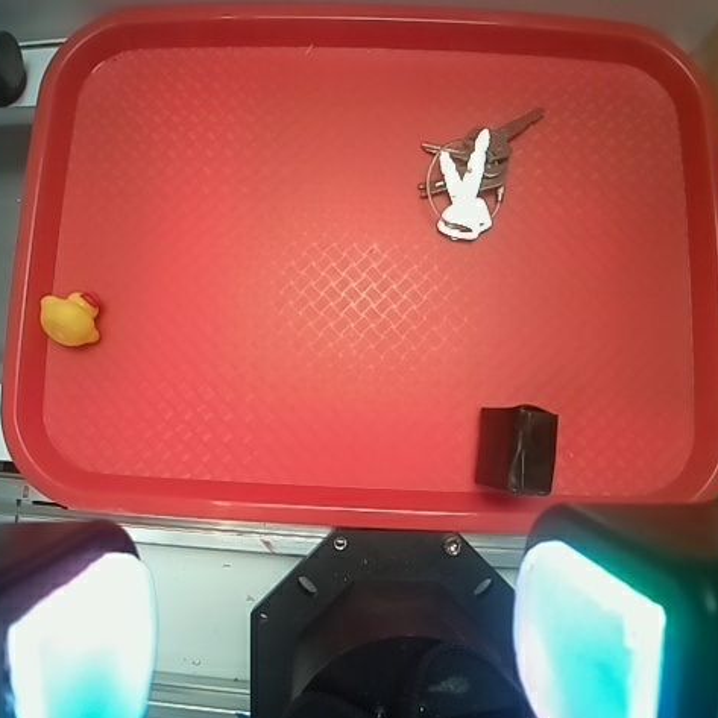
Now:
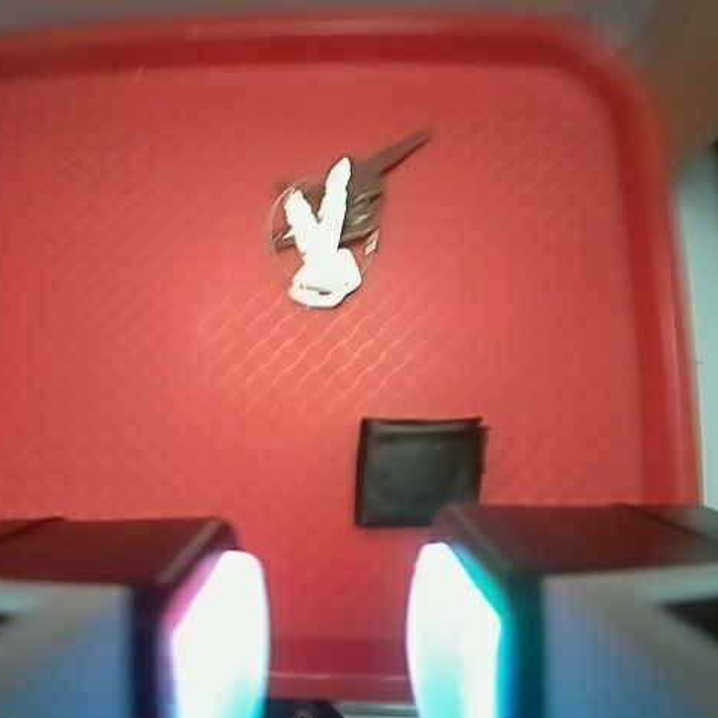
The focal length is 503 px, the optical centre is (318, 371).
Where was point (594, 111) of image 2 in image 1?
[664, 103]
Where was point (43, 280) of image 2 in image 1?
[237, 211]
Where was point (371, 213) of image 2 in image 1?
[499, 172]
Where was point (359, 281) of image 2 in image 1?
[489, 223]
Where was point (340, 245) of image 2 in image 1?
[478, 194]
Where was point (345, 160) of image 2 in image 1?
[485, 128]
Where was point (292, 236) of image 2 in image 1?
[443, 184]
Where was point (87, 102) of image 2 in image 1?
[266, 69]
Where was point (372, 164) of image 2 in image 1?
[500, 134]
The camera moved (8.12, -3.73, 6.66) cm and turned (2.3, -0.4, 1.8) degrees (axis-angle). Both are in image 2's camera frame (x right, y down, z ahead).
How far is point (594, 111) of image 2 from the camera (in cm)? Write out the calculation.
Same point in image 1: (664, 103)
Lens distortion: too large to triangulate
Estimated depth ≈ 23.6 cm
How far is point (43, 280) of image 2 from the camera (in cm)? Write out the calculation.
Same point in image 1: (237, 211)
Lens distortion: too large to triangulate
Estimated depth ≈ 23.1 cm
